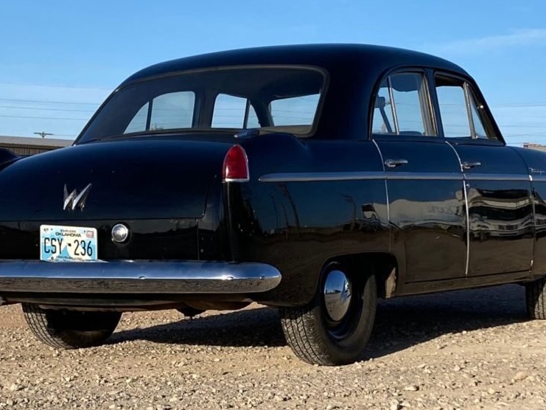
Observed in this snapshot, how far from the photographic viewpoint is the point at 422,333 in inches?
255

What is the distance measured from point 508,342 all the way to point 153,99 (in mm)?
2601

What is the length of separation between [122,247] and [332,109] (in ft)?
4.66

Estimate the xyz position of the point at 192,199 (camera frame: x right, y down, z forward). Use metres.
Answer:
(-0.36, -0.03, 4.49)

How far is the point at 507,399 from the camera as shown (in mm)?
4329

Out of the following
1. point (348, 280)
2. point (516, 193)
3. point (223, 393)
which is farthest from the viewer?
point (516, 193)

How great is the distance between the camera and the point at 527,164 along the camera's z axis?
6.76 metres

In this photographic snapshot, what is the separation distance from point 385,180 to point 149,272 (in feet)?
4.91

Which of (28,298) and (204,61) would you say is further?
(204,61)

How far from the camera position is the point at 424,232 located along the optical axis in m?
5.57

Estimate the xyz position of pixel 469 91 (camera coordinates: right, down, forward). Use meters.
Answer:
(1.36, -0.79, 6.92)

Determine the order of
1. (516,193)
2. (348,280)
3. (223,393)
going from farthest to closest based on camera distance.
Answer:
(516,193) → (348,280) → (223,393)

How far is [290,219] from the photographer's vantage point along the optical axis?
4.63 meters

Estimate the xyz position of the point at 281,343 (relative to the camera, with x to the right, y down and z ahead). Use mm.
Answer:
(53, 833, 5985)

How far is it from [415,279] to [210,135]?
4.68 ft

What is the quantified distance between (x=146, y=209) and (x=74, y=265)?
0.43 metres

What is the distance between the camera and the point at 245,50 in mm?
5850

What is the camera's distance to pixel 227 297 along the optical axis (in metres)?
4.48

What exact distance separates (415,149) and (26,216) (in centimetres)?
225

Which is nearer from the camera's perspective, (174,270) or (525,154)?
(174,270)

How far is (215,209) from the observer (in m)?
4.44

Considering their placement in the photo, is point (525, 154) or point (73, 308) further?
point (525, 154)

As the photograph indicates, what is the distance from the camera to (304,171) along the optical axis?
15.6 feet
